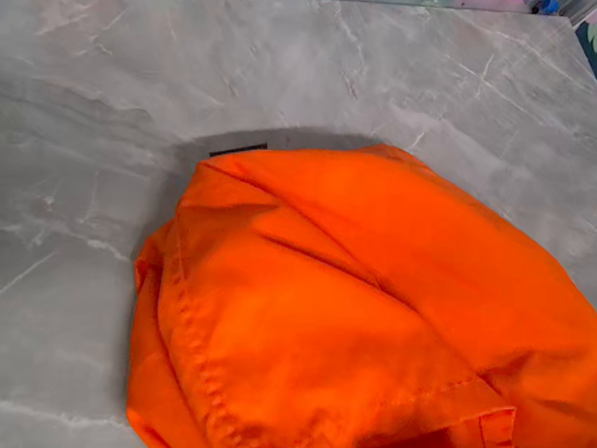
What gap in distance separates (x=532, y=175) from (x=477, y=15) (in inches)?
6.81

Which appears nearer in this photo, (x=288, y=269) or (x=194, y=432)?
(x=194, y=432)

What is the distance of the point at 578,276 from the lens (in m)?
0.448

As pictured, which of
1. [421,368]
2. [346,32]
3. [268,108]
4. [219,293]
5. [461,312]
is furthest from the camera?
[346,32]

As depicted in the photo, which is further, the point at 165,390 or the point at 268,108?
the point at 268,108

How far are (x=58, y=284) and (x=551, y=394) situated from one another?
29.6cm

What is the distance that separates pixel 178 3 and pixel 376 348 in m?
0.262

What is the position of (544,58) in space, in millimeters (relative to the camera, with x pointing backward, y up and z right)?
(-551, 171, 273)

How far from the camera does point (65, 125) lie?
0.925 feet

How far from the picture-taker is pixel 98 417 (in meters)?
0.235

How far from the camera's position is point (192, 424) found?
223 mm

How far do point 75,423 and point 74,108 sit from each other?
0.554ft

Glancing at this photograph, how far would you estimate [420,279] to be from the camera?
31.5cm

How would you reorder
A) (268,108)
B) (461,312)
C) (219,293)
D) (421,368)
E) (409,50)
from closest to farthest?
1. (219,293)
2. (421,368)
3. (461,312)
4. (268,108)
5. (409,50)

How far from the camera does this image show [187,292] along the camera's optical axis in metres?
0.242

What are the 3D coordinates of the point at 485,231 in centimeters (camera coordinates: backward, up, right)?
(-31.9, -0.6, 12.4)

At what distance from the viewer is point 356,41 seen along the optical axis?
16.50 inches

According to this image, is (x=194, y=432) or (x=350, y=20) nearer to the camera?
(x=194, y=432)

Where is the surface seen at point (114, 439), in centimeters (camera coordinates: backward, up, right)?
(-23.5, -10.4, -9.5)

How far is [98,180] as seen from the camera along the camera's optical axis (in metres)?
0.279

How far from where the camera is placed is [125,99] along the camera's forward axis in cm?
30.5

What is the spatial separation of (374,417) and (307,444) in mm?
43

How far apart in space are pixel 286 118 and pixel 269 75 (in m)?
0.034
